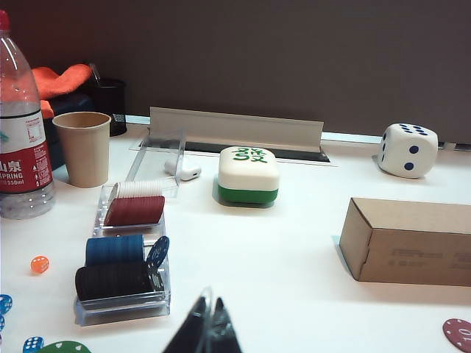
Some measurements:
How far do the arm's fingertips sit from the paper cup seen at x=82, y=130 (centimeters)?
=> Looks like 40.9 cm.
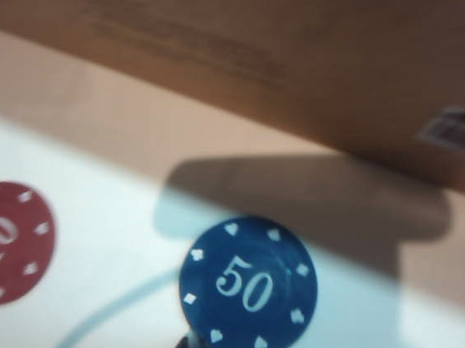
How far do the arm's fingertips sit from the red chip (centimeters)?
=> Looks like 7.2 cm.
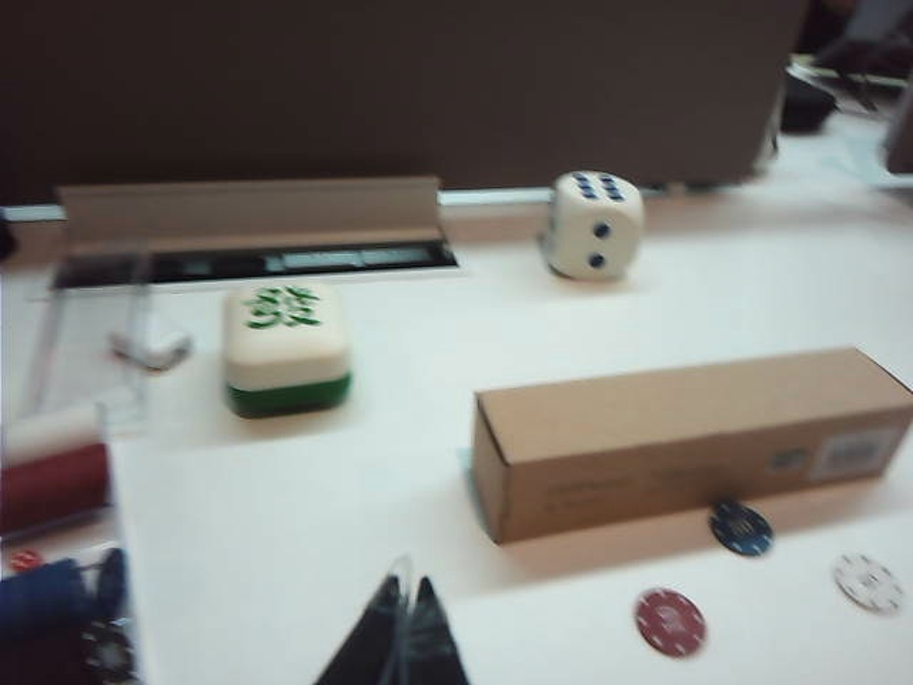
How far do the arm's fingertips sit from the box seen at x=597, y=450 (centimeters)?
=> Looks like 28.9 cm.
